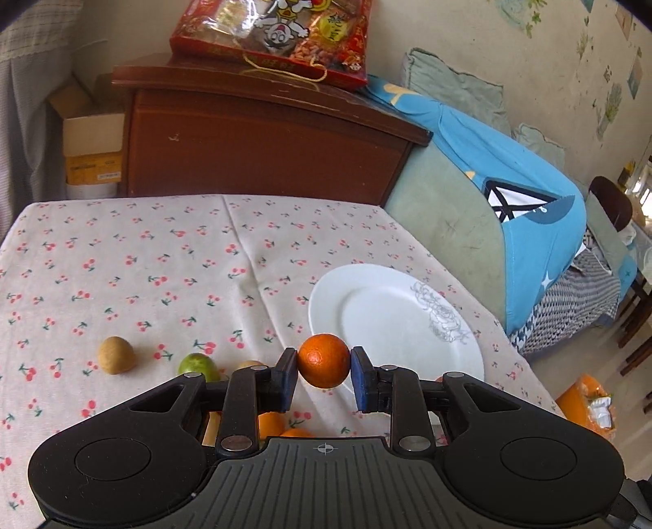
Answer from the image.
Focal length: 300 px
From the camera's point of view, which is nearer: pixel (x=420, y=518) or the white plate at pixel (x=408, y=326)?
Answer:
Pixel (x=420, y=518)
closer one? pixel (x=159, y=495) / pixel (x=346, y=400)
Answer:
Pixel (x=159, y=495)
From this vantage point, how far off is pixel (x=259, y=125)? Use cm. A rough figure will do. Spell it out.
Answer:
Thirty-six centimetres
